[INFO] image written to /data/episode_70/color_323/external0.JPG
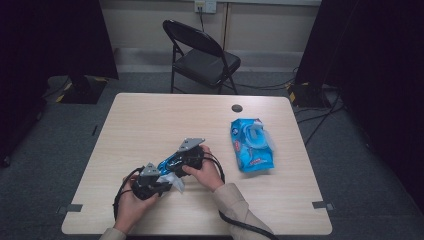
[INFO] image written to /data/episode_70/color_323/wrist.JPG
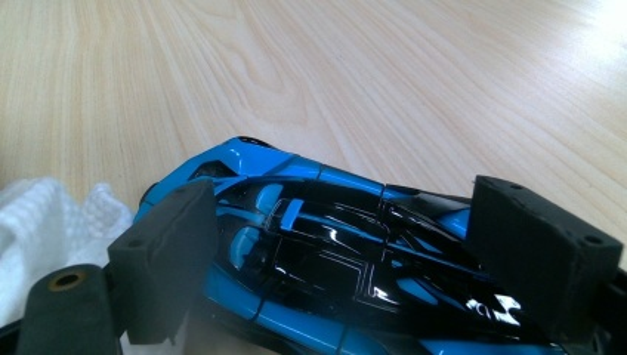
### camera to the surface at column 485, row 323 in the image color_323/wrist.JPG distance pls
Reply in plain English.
The surface at column 485, row 323 in the image color_323/wrist.JPG is at a depth of 0.080 m.

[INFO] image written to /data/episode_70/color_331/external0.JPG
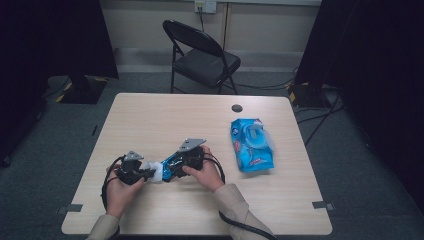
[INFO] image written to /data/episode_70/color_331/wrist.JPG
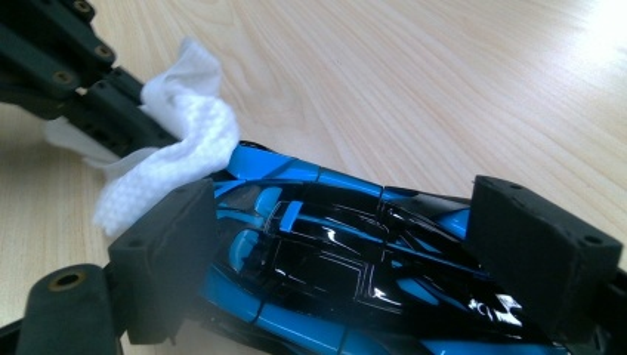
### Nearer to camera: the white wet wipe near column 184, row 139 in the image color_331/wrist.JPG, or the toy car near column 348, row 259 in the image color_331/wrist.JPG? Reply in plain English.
Between the white wet wipe near column 184, row 139 in the image color_331/wrist.JPG and the toy car near column 348, row 259 in the image color_331/wrist.JPG, the one closer to the camera is the toy car.

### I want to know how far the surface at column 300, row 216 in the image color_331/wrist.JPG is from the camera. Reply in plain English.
Looking through the camera, the surface at column 300, row 216 in the image color_331/wrist.JPG is about 0.099 m away.

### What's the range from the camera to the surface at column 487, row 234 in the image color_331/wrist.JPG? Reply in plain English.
From where the picture was taken, the surface at column 487, row 234 in the image color_331/wrist.JPG is about 0.082 m away.

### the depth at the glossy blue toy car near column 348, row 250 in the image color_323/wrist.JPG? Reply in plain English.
The distance between the lens and the glossy blue toy car near column 348, row 250 in the image color_323/wrist.JPG is 0.096 m.

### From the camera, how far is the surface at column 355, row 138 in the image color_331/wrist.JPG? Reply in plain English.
Looking through the camera, the surface at column 355, row 138 in the image color_331/wrist.JPG is about 0.169 m away.

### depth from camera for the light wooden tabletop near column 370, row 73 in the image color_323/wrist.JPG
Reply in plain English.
The camera depth at the light wooden tabletop near column 370, row 73 in the image color_323/wrist.JPG is 0.200 m.

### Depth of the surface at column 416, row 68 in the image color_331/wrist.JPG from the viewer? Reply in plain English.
The range from the camera to the surface at column 416, row 68 in the image color_331/wrist.JPG is 0.208 m.

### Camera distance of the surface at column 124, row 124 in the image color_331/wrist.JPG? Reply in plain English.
The surface at column 124, row 124 in the image color_331/wrist.JPG sits 0.124 m from the camera.

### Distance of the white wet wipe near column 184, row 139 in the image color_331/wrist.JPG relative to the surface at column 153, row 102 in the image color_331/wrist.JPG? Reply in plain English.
Straight-line distance, the surface at column 153, row 102 in the image color_331/wrist.JPG to the white wet wipe near column 184, row 139 in the image color_331/wrist.JPG: 0.020 m.

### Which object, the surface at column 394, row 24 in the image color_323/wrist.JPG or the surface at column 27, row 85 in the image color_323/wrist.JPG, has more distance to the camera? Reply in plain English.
Seen from the camera, of the surface at column 394, row 24 in the image color_323/wrist.JPG and the surface at column 27, row 85 in the image color_323/wrist.JPG the further one is the surface at column 394, row 24 in the image color_323/wrist.JPG.

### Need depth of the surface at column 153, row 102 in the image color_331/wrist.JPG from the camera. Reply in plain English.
The surface at column 153, row 102 in the image color_331/wrist.JPG has a depth from the camera of 0.120 m.

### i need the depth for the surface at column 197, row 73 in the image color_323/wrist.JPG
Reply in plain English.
The surface at column 197, row 73 in the image color_323/wrist.JPG has a depth from the camera of 0.200 m.

